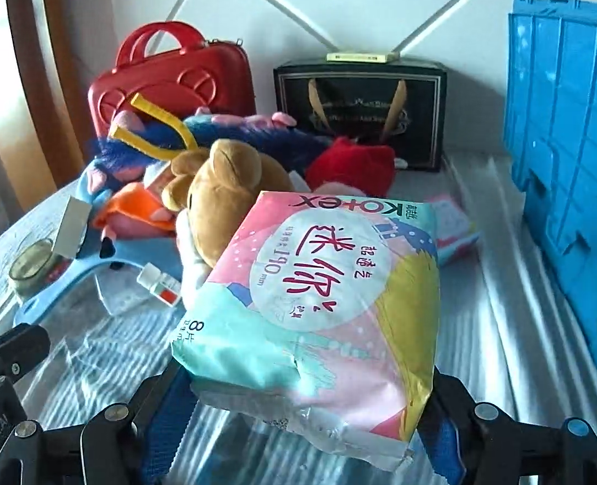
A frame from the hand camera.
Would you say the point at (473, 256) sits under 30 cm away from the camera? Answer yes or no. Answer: No.
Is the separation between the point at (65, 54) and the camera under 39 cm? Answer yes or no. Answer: No.
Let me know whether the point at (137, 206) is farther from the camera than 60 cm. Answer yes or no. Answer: No.
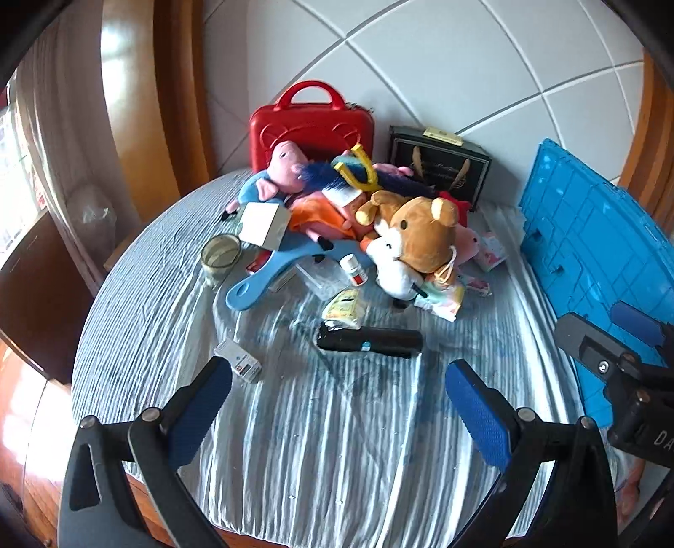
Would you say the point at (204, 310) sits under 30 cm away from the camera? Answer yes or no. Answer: No.
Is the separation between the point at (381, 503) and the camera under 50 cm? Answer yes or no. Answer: Yes.
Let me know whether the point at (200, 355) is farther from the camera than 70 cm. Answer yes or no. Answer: No.
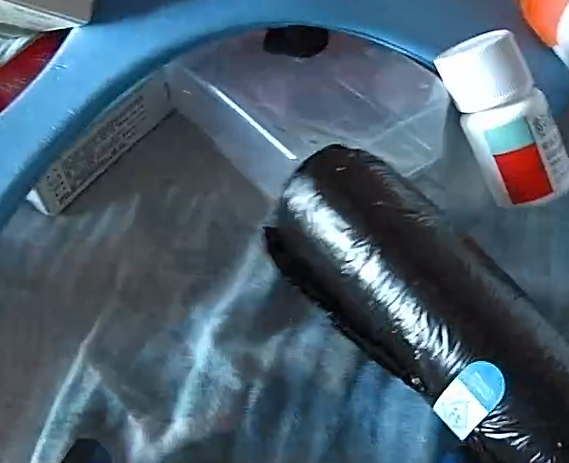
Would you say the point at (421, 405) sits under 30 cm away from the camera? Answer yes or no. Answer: Yes.
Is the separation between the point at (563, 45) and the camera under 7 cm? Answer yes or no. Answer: No.
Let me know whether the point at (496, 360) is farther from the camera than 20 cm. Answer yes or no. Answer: No.
